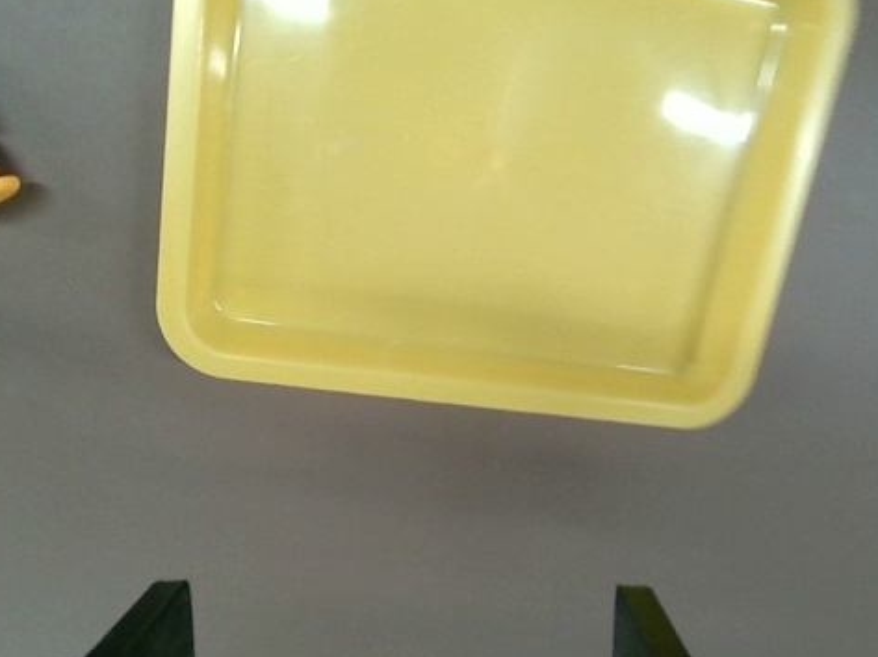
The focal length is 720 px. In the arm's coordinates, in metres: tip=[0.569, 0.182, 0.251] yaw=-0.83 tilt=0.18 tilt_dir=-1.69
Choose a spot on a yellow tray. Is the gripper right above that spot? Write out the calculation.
Yellow tray: pixel (496, 138)
Going straight down, the gripper lands at: (379, 334)
Gap right in the picture ~ 0.066 m
Gap up in the picture ~ 0.108 m
Picture right, in the arm's axes = (cos(yaw), sin(yaw)) = (cos(-0.83), sin(-0.83)) = (0.675, -0.738)
Picture up, in the arm's axes = (-sin(yaw), cos(yaw)) = (0.738, 0.675)
Move = gap right * picture right + gap up * picture up = 0.066 * (0.675, -0.738) + 0.108 * (0.738, 0.675) = (0.124, 0.024) m
Goal = tip + move = (0.569, 0.182) + (0.124, 0.024) = (0.693, 0.206) m
Length of the move = sqrt(0.124**2 + 0.024**2) = 0.126 m
Lined up (within 0.02 m)? 0.126 >= 0.02, so no
